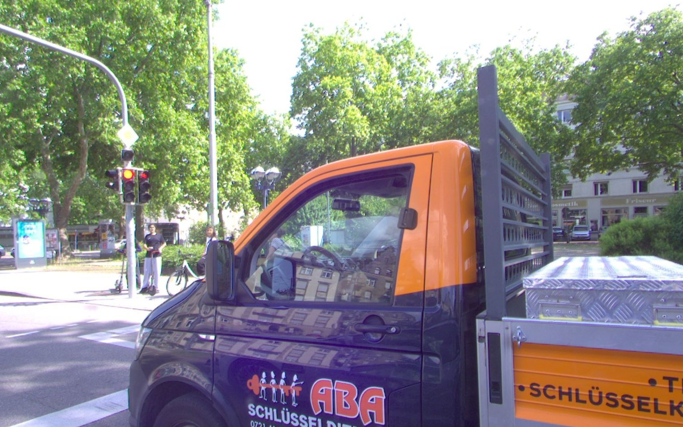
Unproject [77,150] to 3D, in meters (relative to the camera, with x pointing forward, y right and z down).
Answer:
(31.83, -19.18, -4.38)

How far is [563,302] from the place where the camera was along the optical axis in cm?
281

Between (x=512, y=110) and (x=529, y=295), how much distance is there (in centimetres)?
189

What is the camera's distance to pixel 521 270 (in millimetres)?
2372

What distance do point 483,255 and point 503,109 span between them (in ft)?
1.63

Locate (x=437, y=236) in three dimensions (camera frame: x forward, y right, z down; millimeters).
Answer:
(1780, 382, 88)

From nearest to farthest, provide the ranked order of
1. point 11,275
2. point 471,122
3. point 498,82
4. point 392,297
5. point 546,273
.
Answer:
point 471,122 → point 498,82 → point 546,273 → point 392,297 → point 11,275

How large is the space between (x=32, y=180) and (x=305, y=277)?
2762 inches

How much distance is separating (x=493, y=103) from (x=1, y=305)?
12.6 metres

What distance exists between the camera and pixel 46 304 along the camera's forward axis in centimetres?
1023

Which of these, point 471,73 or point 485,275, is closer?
point 471,73

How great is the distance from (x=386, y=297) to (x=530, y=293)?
3.34ft

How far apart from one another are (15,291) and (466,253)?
14905mm

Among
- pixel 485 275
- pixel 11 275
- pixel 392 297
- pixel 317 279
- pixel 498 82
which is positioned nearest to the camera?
pixel 498 82

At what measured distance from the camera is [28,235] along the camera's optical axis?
21468 mm

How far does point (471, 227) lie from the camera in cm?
176

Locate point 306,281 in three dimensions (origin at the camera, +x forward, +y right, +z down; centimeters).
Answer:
(274, -21, 41)

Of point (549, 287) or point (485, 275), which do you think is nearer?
point (485, 275)

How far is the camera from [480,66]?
148cm

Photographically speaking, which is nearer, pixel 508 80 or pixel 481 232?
pixel 481 232

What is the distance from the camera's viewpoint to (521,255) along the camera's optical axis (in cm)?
253

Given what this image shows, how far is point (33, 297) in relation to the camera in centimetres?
1168

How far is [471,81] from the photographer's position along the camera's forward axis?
1441mm
